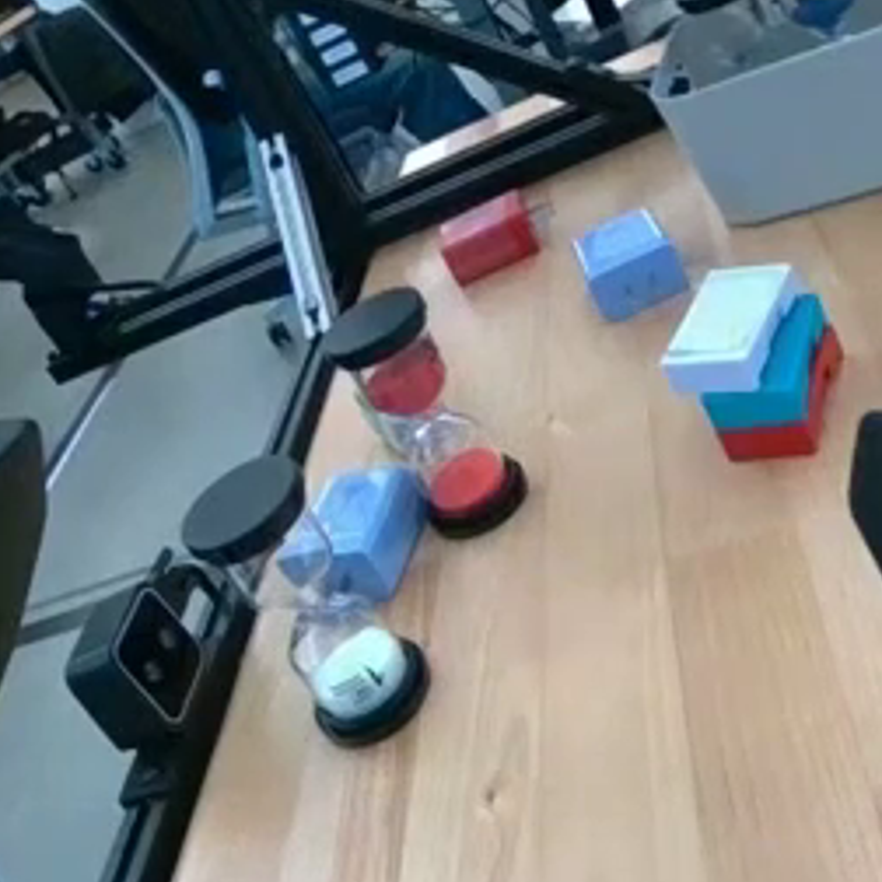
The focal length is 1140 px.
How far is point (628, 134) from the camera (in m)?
0.767
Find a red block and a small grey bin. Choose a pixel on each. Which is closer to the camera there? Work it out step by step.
Red block: at (488, 239), depth ≈ 69.2 cm
Small grey bin: at (817, 120), depth ≈ 53.5 cm
Comparison: 53.5 < 69.2
Closer to the camera: small grey bin
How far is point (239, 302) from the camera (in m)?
0.861
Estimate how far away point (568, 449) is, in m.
0.495
